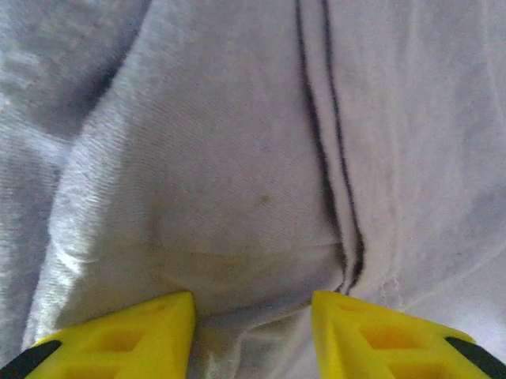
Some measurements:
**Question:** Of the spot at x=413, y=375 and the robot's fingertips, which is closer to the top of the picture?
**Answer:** the robot's fingertips

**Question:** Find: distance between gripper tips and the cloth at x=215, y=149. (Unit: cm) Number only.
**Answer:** 4.8

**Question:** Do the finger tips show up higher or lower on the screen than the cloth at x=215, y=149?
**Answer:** lower

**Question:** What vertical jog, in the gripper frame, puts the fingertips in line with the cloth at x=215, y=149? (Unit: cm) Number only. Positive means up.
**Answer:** 4.6

